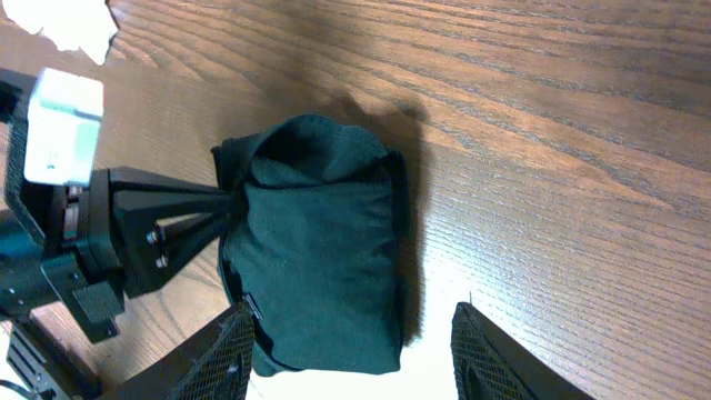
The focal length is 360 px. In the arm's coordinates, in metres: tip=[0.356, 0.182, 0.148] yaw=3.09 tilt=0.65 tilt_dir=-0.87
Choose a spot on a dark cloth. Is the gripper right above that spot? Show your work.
Dark cloth: at (314, 173)
Going straight down, the gripper lands at: (465, 258)
Gap right in the picture ~ -0.080 m
Gap up in the picture ~ 0.054 m
Picture right, in the arm's axes = (cos(yaw), sin(yaw)) = (cos(3.09), sin(3.09)) = (-0.999, 0.052)
Picture up, in the arm's axes = (-sin(yaw), cos(yaw)) = (-0.052, -0.999)
Move = gap right * picture right + gap up * picture up = -0.080 * (-0.999, 0.052) + 0.054 * (-0.052, -0.999) = (0.077, -0.058) m
New position = tip + move = (0.356, 0.182) + (0.077, -0.058) = (0.433, 0.124) m
Distance to move = sqrt(0.077**2 + (-0.058)**2) = 0.096 m
Lined up (within 0.02 m)? 0.096 >= 0.02, so no
